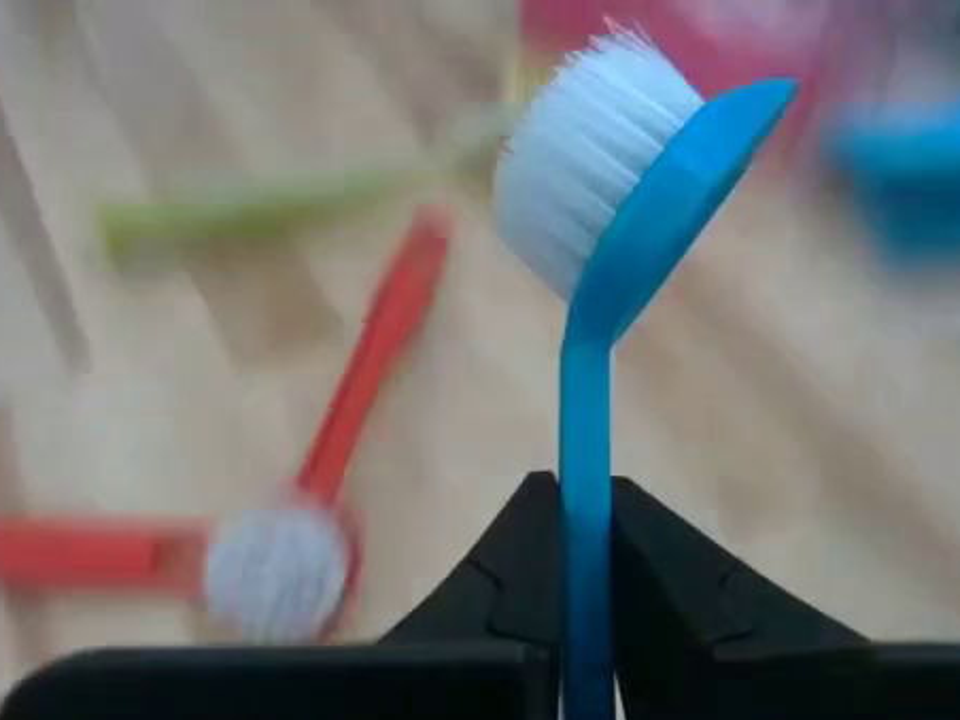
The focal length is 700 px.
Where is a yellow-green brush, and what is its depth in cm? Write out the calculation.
Pixel: (262, 211)
Edge pixels: (102, 242), (493, 145)
Size in pixels = √((493 − 102)² + (242 − 145)²) = 403 px
True size ≈ 19.4 cm
Distance from the camera = focal length × true size ÷ size in pixels = 700 × 19.4 ÷ 403 = 33.7 cm
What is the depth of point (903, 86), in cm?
45.4
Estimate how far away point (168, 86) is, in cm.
36.4
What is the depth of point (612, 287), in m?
0.093
